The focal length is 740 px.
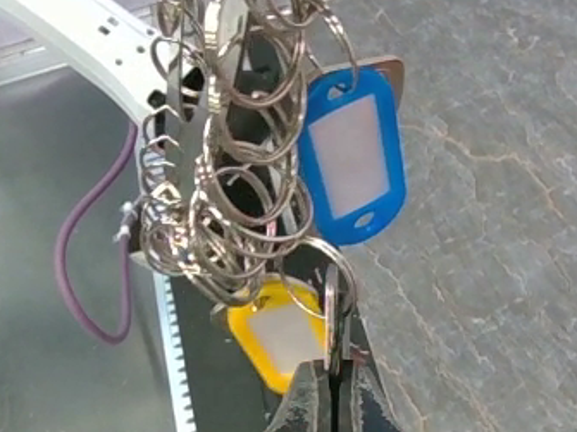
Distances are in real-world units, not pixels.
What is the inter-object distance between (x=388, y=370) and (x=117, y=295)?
0.785 ft

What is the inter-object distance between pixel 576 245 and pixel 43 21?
0.43m

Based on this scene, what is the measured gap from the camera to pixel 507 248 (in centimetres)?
59.0

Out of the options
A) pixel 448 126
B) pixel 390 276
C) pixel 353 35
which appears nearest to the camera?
pixel 390 276

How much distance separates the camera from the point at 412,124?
689mm

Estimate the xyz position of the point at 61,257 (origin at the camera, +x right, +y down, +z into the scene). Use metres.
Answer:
(-0.195, 0.037, 0.660)

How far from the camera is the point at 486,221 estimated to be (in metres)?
0.61

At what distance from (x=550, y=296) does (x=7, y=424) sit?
1.420 ft

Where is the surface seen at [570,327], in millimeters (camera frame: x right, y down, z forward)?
(213, 84, 538)

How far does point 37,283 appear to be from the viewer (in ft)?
2.16

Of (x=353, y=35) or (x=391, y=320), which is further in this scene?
(x=353, y=35)

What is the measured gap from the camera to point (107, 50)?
0.55m

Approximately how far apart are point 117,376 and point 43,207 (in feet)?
0.67

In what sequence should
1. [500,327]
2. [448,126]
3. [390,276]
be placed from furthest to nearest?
[448,126] > [390,276] > [500,327]

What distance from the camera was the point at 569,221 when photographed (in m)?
0.59

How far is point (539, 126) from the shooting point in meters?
0.66

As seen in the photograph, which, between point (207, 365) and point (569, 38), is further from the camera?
point (569, 38)

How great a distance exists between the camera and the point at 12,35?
2.824ft

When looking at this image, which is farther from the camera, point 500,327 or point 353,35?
point 353,35

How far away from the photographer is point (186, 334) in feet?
1.96

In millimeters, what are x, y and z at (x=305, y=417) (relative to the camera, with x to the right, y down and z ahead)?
(3, 30, 109)

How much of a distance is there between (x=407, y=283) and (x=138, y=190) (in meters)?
0.27
